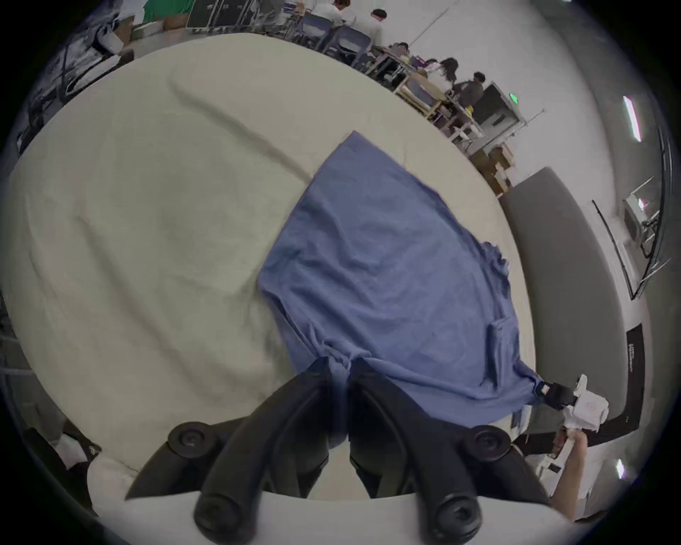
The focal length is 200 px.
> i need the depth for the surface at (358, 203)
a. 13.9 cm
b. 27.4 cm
b
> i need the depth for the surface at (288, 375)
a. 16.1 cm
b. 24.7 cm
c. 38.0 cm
a
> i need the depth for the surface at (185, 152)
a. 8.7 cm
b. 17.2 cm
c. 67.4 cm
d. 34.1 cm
b
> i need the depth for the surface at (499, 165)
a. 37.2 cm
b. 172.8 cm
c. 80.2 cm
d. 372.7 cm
d
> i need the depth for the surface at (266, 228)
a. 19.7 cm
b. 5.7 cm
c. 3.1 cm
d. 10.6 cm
a
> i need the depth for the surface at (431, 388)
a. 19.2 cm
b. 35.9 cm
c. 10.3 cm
a
